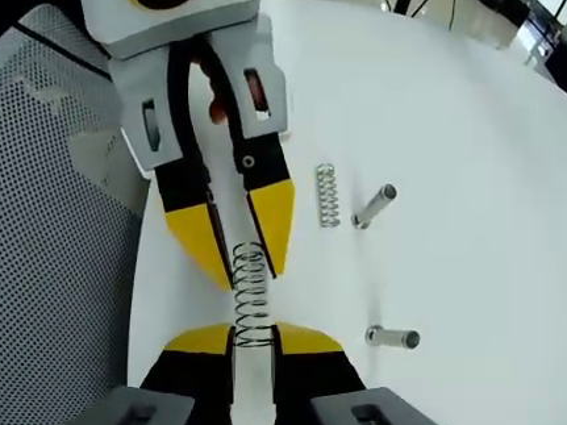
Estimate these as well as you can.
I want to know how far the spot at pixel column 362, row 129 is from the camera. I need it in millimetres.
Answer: Around 265 mm.
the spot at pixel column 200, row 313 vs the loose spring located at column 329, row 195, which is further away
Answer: The loose spring located at column 329, row 195.
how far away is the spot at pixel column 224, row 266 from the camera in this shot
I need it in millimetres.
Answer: Around 130 mm.
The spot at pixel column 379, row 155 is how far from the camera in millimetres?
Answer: Around 255 mm.
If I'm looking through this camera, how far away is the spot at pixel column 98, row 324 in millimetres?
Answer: Around 177 mm.
